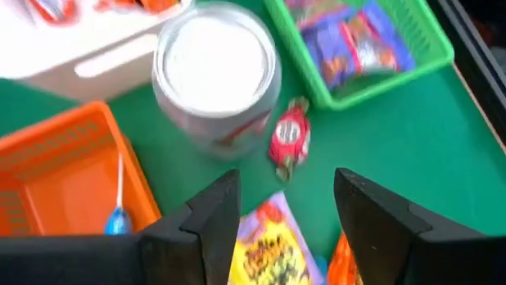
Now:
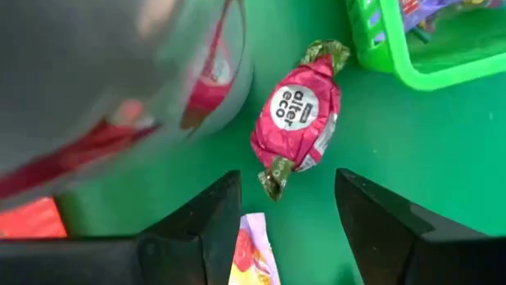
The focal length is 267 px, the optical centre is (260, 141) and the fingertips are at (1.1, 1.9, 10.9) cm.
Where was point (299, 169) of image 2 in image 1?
[297, 162]
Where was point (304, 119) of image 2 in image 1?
[294, 136]
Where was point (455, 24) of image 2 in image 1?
[354, 84]
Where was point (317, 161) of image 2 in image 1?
[305, 157]
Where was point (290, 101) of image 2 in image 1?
[285, 129]
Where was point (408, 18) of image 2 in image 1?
[330, 82]
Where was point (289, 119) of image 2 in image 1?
[287, 138]
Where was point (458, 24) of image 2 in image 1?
[356, 83]
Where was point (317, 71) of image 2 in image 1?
[295, 112]
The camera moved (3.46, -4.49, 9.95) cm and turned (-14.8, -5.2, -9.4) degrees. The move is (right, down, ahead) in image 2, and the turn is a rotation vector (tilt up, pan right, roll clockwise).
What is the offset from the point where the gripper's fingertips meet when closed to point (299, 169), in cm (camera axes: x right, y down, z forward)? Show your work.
In image 1: (297, 162)
Lens distortion: small
Corrected for the turn = (297, 162) rotated by (14.8, 5.2, 9.4) degrees = (324, 101)
Shift in y = 101 - 169 = -68 px
Pixels from centre = 101 - 141 = -40 px
Depth = (focal length × move down - pixels from centre × move ahead) / shift = (267 × (-4.49) - (-40) × 9.95) / (-68) = (-1198.83 - (-398)) / (-68) = -800.83 / (-68) = 11.8 cm
Right of the camera = (x - centre x) × depth / focal length = (299 - 260) × 11.8 / 267 = 1.7 cm
Down from the camera = (y - centre y) × depth / focal length = (169 - 141) × 11.8 / 267 = 1.2 cm
From the fingertips = (right, down, depth) - fingertips = (1.7, 1.2, 11.8) - (1.1, 1.9, 10.9) = (0.6, -0.7, 0.9) cm
Between the fingers? maybe
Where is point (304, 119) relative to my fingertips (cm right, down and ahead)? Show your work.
In image 1: (294, 136)
Lens distortion: small
Corrected for the turn = (294, 136) rotated by (14.8, 5.2, 9.4) degrees = (327, 73)
Shift in y = 73 - 119 = -46 px
Pixels from centre = 73 - 141 = -68 px
Depth = (focal length × move down - pixels from centre × move ahead) / shift = (267 × (-4.49) - (-68) × 9.95) / (-46) = (-1198.83 - (-676.6)) / (-46) = -522.23 / (-46) = 11.4 cm
Right of the camera = (x - centre x) × depth / focal length = (304 - 260) × 11.4 / 267 = 1.9 cm
Down from the camera = (y - centre y) × depth / focal length = (119 - 141) × 11.4 / 267 = -0.9 cm
From the fingertips = (right, down, depth) - fingertips = (1.9, -0.9, 11.4) - (1.1, 1.9, 10.9) = (0.8, -2.8, 0.5) cm
Between the fingers? no
